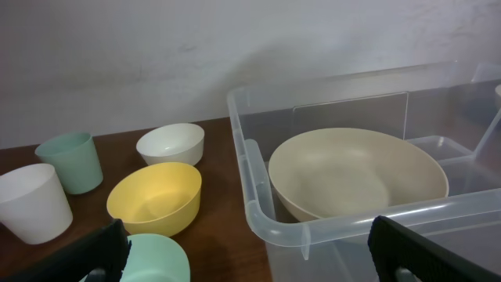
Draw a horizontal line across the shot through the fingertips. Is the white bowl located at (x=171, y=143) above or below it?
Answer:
Above
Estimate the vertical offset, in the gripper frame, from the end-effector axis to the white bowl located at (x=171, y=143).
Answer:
Down 5.9 inches
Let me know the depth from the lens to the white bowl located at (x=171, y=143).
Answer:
Approx. 19.6 inches
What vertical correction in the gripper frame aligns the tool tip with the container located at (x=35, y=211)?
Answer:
Down 5.4 inches
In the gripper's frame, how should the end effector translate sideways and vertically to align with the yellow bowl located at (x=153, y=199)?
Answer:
Left 5.7 inches and down 6.6 inches
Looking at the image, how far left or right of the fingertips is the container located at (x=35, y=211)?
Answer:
Left 10.2 inches
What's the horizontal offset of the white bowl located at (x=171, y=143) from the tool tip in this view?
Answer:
Left 6.2 inches
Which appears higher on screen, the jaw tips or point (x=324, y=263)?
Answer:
The jaw tips
